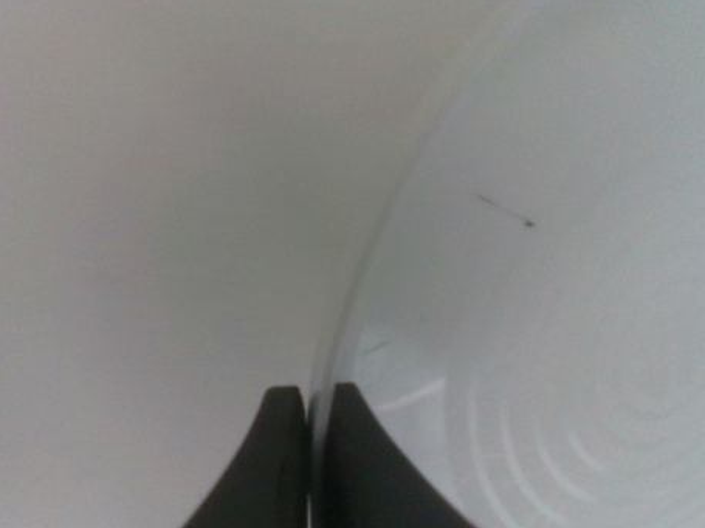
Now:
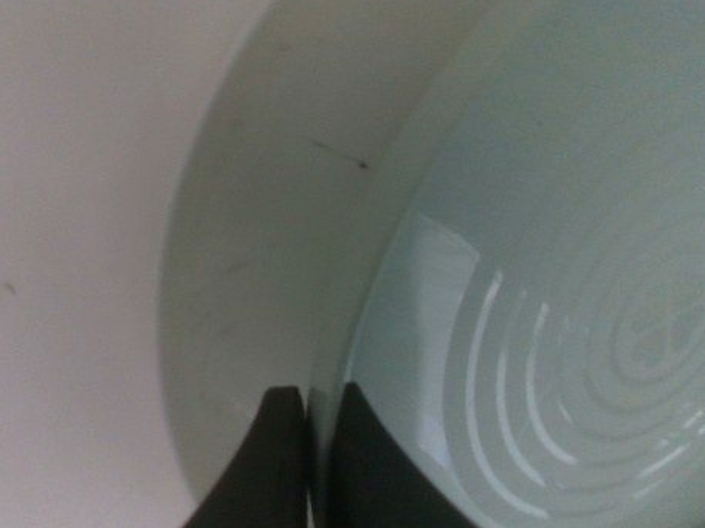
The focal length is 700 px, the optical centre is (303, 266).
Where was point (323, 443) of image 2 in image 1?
on the gripper
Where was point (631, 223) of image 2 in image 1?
out of view
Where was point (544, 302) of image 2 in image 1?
out of view
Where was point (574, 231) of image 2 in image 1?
out of view
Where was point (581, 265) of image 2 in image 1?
out of view
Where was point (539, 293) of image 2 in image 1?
out of view
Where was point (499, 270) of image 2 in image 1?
out of view
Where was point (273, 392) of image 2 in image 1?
on the gripper
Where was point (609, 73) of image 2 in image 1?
out of view
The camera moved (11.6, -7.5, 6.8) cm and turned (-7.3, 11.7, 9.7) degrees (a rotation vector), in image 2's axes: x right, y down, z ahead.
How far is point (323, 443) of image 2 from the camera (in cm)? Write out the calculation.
Match in image 1: it moves with the camera, so can't triangulate
Depth: about 10.6 cm
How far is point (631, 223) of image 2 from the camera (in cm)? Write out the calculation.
Match in image 1: out of view, so can't triangulate
Depth: about 17.7 cm
